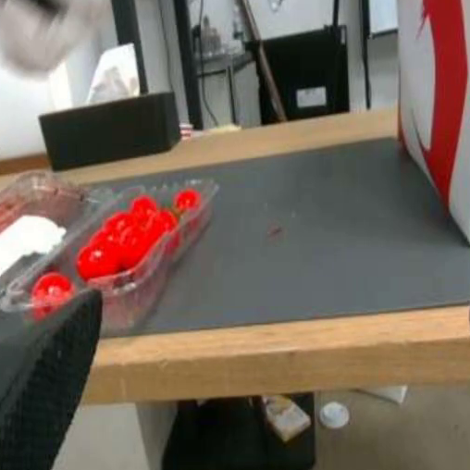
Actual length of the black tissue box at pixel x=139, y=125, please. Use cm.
It measures roughly 24.2 centimetres.
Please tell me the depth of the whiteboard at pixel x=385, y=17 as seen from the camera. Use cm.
I'd estimate 238.3 centimetres.
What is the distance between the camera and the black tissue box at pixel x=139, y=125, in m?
It's roughly 0.791 metres from the lens.
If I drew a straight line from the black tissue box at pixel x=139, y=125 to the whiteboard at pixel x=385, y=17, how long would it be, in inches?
Somewhere around 80.0 inches.
